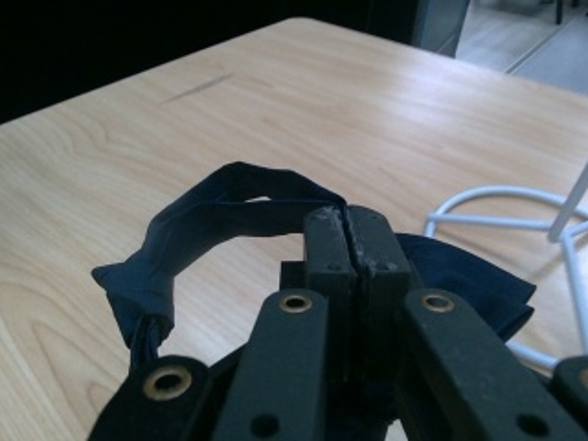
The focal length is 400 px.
Estimate the distance between the camera and the spot at [129, 158]. No need to be exact. Tell me briefly. Answer: Roughly 31 cm.
distance camera the spot at [362, 103]
No need to be exact. Tell me briefly. Answer: It's about 37 cm away.
Guess how far the spot at [263, 254] is from the lens. No need to be exact. Tell me briefly. Answer: The camera is 24 cm from the spot at [263, 254].
camera to the spot at [280, 147] distance pls
No need to be exact. Tell me briefly. Answer: 32 cm from the camera.
